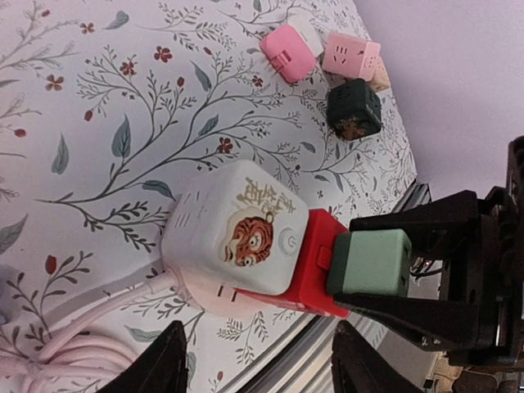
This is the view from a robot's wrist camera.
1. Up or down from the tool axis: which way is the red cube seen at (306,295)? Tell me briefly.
Move the gripper down.
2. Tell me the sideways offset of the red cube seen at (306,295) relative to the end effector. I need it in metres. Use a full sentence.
The lateral offset of the red cube seen at (306,295) from the gripper fingertips is 0.025m right.
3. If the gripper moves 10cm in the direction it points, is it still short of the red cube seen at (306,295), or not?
No
